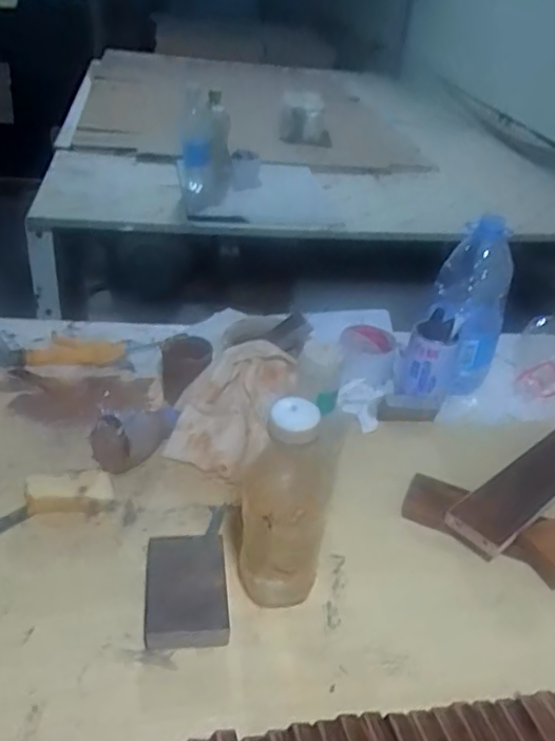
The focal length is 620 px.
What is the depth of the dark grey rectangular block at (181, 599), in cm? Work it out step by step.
Opposite edges: (186, 536), (186, 647)
True span ≈ 10.0 cm
Apparent span = 647 - 536 = 111 px
Distance = focal length * true span / apparent span = 620 * 10.0 / 111 = 55.9 cm
